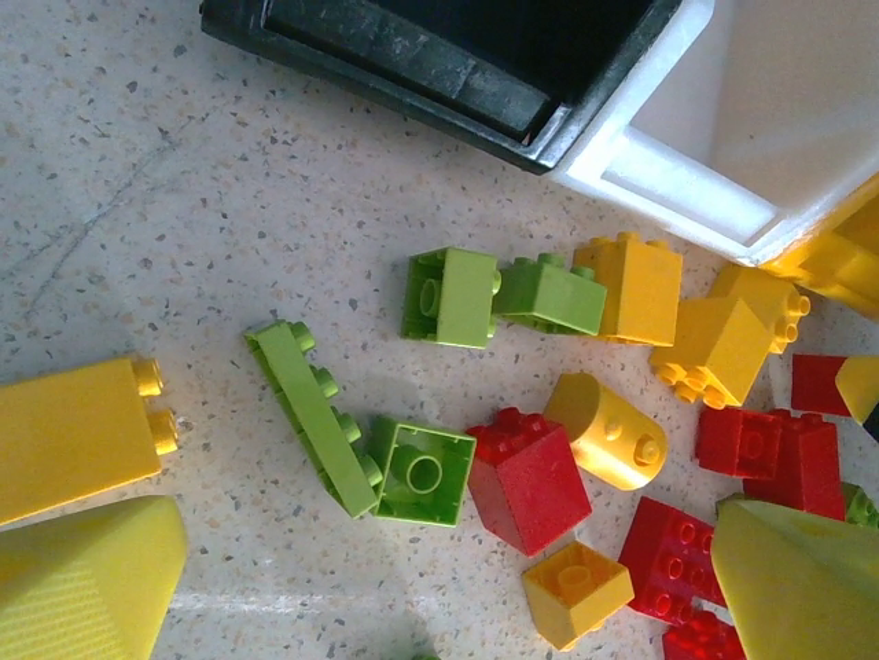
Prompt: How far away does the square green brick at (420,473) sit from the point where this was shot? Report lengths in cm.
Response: 18.6 cm

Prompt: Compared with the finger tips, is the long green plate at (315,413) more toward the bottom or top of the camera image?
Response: top

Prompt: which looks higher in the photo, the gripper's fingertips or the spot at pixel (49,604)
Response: the gripper's fingertips

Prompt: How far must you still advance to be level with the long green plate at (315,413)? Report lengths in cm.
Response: 5.9 cm

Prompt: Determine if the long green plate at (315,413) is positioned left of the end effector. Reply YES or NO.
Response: YES

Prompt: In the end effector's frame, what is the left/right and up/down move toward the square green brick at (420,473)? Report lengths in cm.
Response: 0.9 cm left, 5.6 cm down

